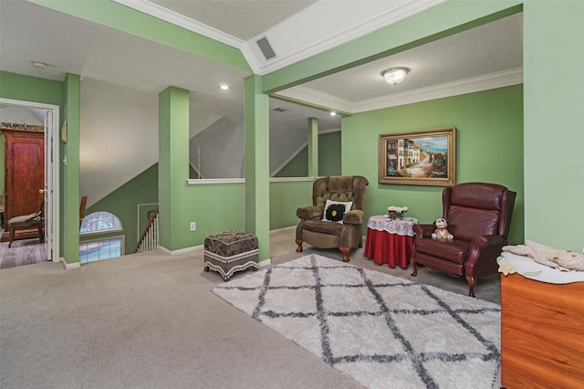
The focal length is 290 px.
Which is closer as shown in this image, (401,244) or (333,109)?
(401,244)

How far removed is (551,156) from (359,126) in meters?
3.83

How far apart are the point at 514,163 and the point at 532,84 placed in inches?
99.0

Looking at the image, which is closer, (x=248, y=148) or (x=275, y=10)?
(x=275, y=10)

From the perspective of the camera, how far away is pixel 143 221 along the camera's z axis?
789cm

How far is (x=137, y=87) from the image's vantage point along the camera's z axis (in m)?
3.91

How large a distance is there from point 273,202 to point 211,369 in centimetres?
406

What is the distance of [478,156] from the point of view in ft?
12.8

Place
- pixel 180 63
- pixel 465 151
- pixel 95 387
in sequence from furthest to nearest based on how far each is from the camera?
1. pixel 465 151
2. pixel 180 63
3. pixel 95 387

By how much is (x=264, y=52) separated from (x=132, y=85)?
193cm

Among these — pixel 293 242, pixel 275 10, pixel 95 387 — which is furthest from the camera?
pixel 293 242

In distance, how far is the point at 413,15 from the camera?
2.13m

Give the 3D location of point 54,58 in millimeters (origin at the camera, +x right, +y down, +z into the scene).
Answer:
(-2419, -1379, 2936)

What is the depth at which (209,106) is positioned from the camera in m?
4.99

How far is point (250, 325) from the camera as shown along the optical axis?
216cm

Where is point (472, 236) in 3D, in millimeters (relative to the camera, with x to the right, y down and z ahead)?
(1983, 457, 3174)

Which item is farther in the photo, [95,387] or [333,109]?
[333,109]

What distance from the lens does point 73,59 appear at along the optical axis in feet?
9.73

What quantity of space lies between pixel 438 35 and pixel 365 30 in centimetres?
59

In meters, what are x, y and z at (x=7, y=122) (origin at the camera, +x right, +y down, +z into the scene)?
(-5.16, -1.30, 5.23)

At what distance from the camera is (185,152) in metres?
4.14

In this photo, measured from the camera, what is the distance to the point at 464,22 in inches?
75.2

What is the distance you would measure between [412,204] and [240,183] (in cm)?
280
